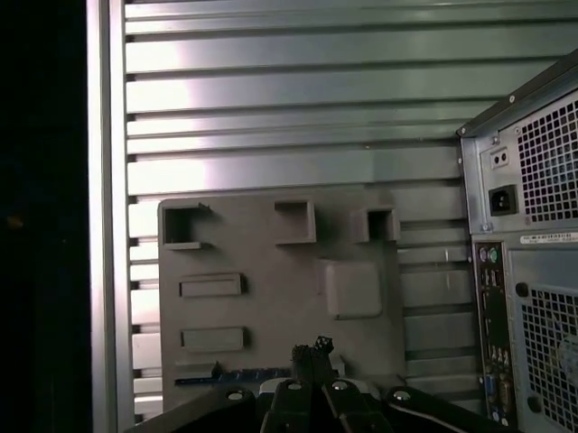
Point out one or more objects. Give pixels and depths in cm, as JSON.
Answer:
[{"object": "computer case", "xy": [533, 271], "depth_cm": 24.8}]

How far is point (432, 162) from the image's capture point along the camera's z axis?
34.1 cm

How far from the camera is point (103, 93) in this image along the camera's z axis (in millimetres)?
339

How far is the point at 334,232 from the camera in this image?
328 millimetres

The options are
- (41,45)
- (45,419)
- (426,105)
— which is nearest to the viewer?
(426,105)

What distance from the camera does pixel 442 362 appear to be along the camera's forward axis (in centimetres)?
32.7

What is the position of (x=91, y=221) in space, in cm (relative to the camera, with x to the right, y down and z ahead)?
(-18.2, 0.0, 32.9)

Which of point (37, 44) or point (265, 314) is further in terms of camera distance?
point (37, 44)

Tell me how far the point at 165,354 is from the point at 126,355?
3.8 centimetres

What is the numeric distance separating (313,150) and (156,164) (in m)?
0.149

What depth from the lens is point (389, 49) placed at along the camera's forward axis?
35.0 centimetres

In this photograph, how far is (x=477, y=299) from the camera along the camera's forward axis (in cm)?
31.9

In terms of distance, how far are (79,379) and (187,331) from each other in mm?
1009

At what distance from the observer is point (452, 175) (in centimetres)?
34.0

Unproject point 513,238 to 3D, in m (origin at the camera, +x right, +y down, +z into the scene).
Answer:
(0.169, 0.013, 0.266)

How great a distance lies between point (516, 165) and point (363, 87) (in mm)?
152

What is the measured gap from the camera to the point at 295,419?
0.087 metres

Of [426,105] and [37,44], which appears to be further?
[37,44]
